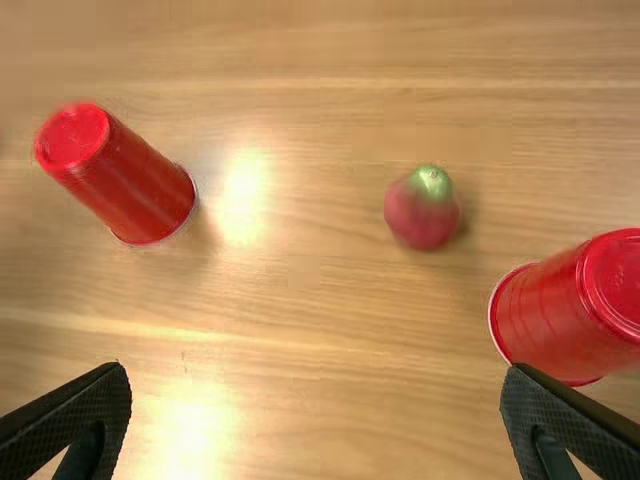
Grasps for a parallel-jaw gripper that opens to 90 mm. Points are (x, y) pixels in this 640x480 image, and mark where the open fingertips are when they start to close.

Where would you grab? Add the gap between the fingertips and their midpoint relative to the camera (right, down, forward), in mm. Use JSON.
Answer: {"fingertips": [[397, 240], [447, 168]], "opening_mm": 71, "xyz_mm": [83, -29, 293]}

